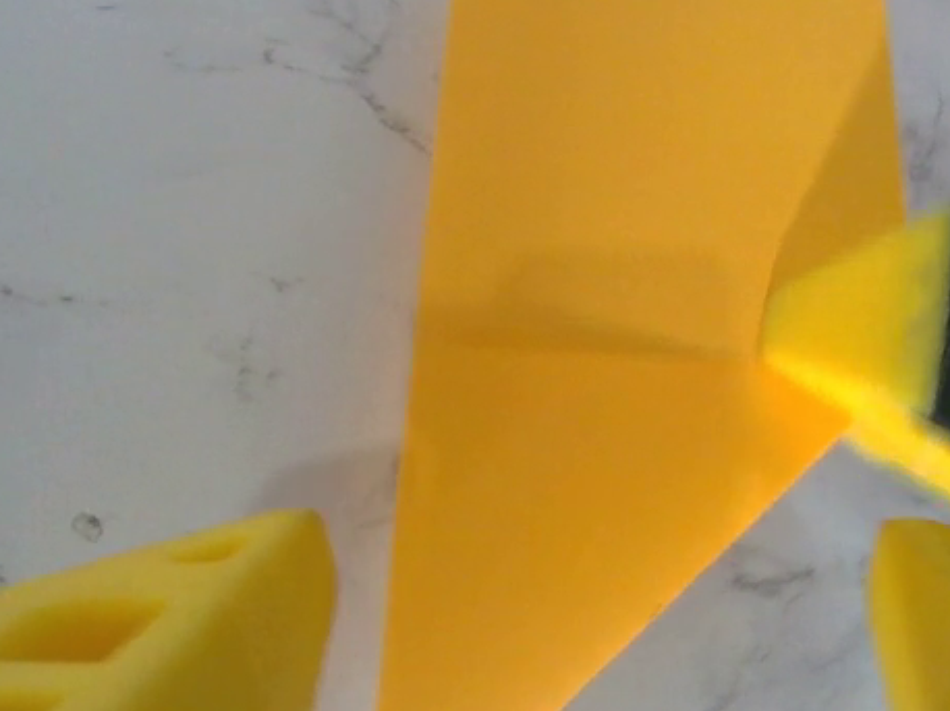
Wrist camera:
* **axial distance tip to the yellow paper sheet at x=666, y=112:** 0.102 m
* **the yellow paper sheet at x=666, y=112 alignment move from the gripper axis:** 0.013 m right; 0.023 m up
